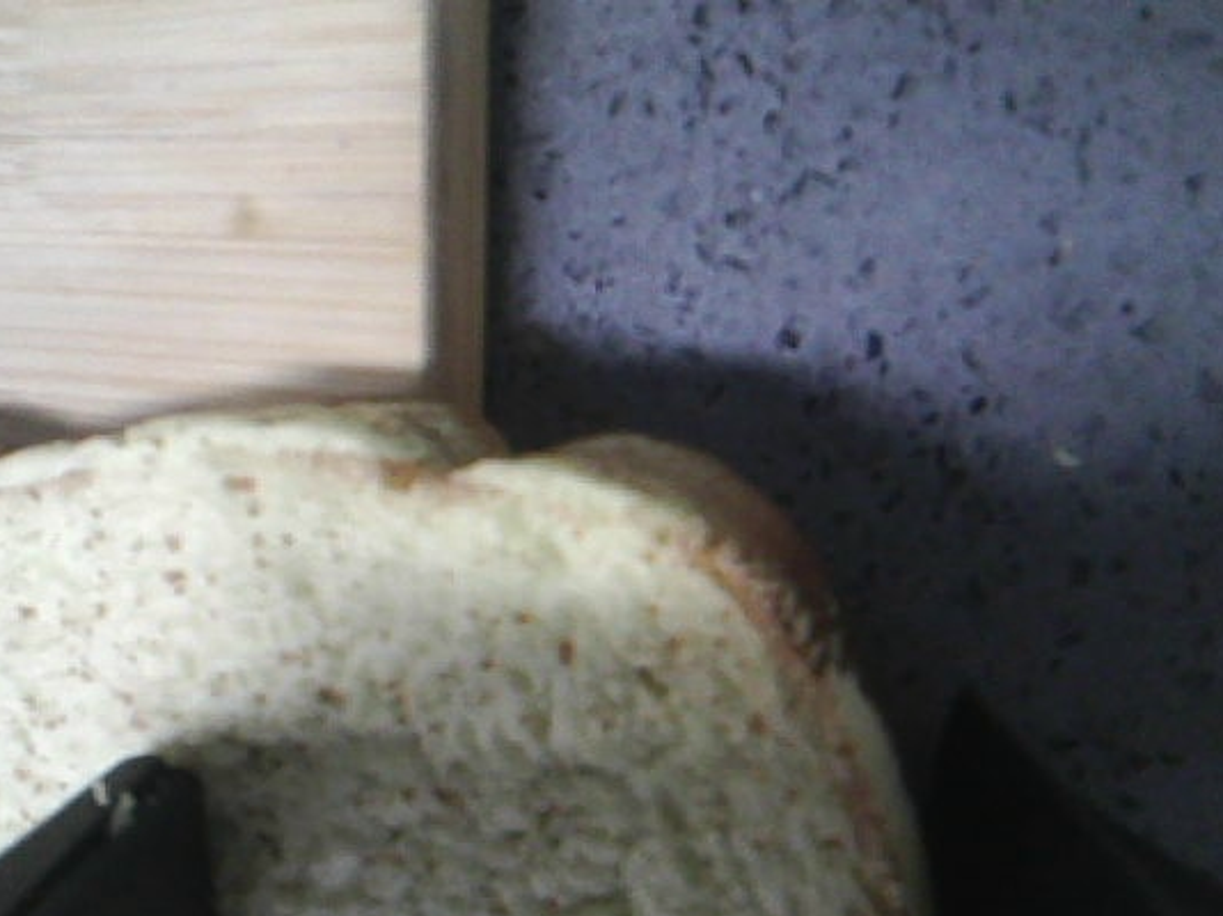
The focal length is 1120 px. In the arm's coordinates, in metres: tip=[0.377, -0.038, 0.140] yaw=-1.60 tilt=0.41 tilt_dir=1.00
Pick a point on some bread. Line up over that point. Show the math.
Bread: at (532, 738)
Where the gripper would land: (562, 832)
Gap right in the image ≈ -0.001 m
Gap up in the image ≈ 0.011 m
Image right, in the arm's axes = (cos(yaw), sin(yaw)) = (cos(-1.60), sin(-1.60)) = (-0.029, -1.000)
Image up, in the arm's axes = (-sin(yaw), cos(yaw)) = (1.000, -0.029)
Move = gap right × image right + gap up × image up = -0.001 × (-0.029, -1.000) + 0.011 × (1.000, -0.029) = (0.011, 0.001) m
New position = tip + move = (0.377, -0.038) + (0.011, 0.001) = (0.388, -0.037) m
Length of the move = √(0.011² + 0.001²) = 0.011 m
Lined up to begin with (within 0.02 m)? 0.011 < 0.02, so yes
